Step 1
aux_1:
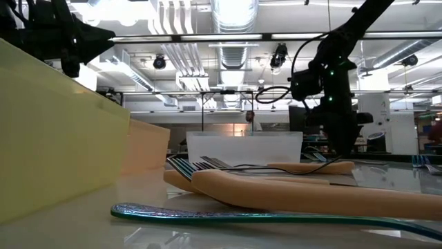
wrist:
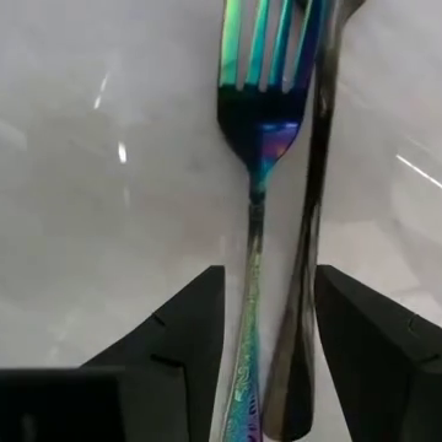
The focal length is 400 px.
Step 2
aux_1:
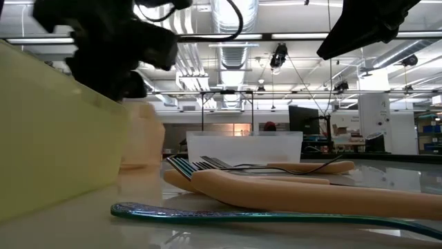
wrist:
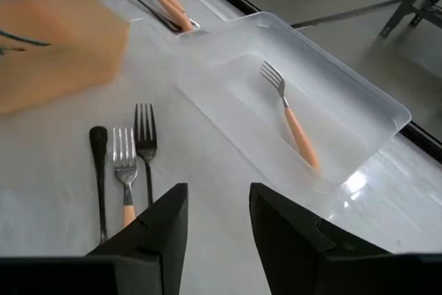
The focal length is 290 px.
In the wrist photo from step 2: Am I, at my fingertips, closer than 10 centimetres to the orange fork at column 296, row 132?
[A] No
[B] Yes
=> A
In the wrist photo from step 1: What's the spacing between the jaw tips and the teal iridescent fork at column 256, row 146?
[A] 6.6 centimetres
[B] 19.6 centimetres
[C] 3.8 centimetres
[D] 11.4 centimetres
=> C
